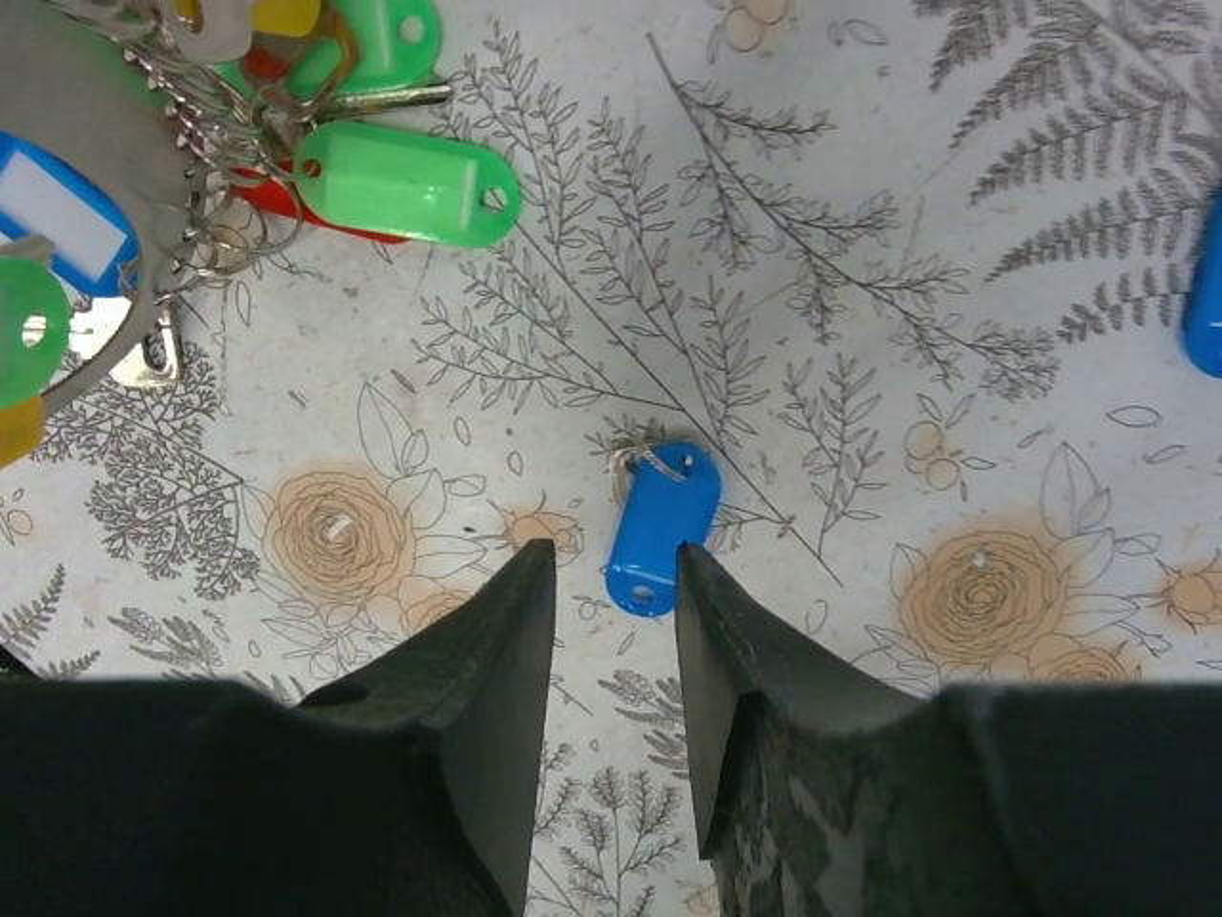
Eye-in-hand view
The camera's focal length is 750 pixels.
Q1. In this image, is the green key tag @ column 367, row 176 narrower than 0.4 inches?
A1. nope

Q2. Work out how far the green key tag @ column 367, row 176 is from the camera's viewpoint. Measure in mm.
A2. 161 millimetres

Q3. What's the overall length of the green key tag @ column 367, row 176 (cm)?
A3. 5 centimetres

